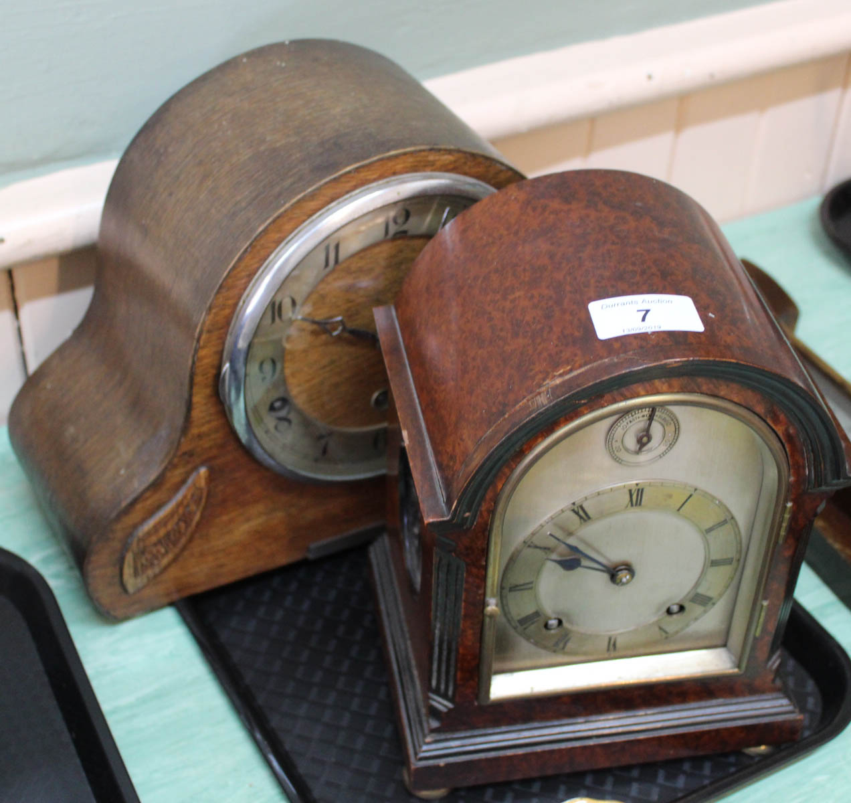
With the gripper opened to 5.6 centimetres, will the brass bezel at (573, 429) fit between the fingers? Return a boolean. False
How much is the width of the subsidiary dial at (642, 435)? 2.9 centimetres
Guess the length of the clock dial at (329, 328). 14.0 centimetres
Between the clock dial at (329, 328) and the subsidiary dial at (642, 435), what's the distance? 16.8 centimetres
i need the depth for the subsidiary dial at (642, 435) 64.2 centimetres
